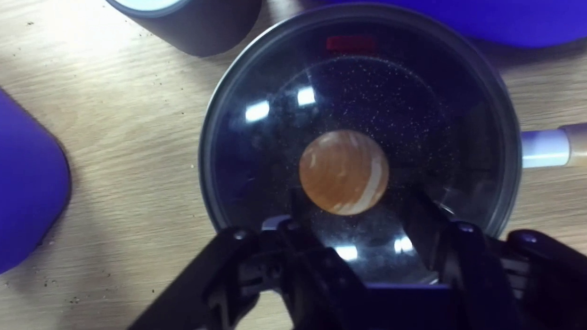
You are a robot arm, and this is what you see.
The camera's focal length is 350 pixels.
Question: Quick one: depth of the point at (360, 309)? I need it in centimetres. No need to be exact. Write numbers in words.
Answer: Eight centimetres.

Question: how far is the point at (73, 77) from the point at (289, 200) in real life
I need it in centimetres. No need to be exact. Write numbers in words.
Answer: Twenty-four centimetres.

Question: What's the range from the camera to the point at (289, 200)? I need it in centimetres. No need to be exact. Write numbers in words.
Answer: Seventeen centimetres.

